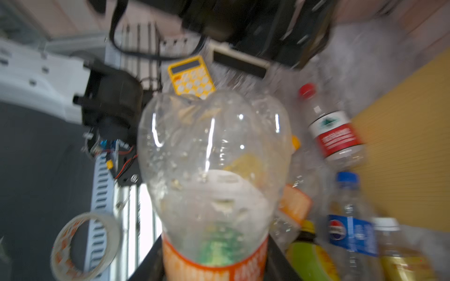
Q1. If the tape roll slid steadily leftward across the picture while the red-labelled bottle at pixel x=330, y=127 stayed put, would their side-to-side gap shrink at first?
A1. No.

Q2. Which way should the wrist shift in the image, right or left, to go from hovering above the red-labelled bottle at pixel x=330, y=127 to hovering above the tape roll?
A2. Left.

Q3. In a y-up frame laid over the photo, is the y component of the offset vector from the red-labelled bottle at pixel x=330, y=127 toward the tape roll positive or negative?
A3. Negative.

